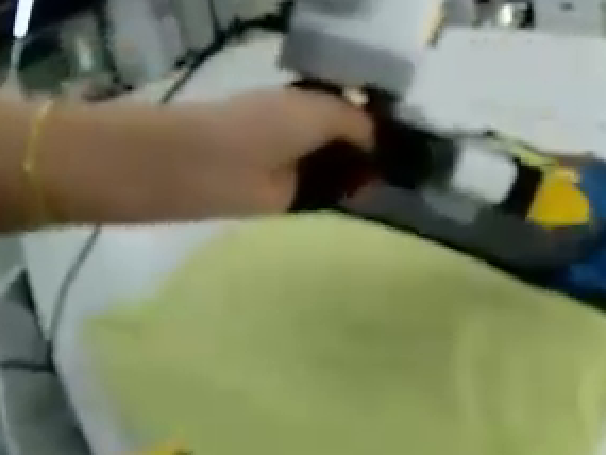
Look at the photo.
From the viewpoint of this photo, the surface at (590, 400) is 0.175 meters away.
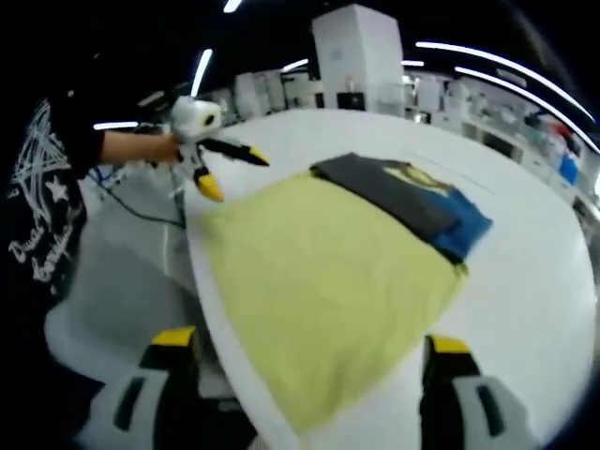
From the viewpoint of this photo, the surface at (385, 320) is 0.162 meters away.
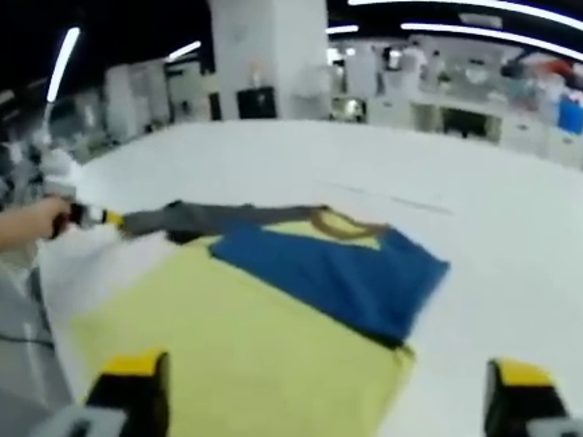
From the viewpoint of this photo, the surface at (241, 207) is 0.523 meters away.
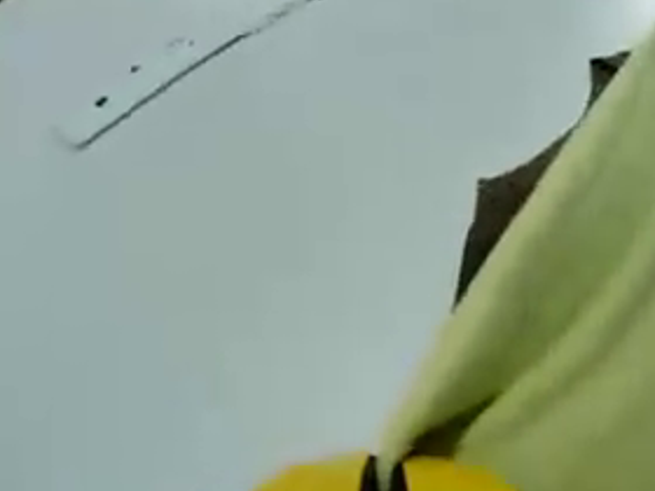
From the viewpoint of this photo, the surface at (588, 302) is 0.131 meters away.
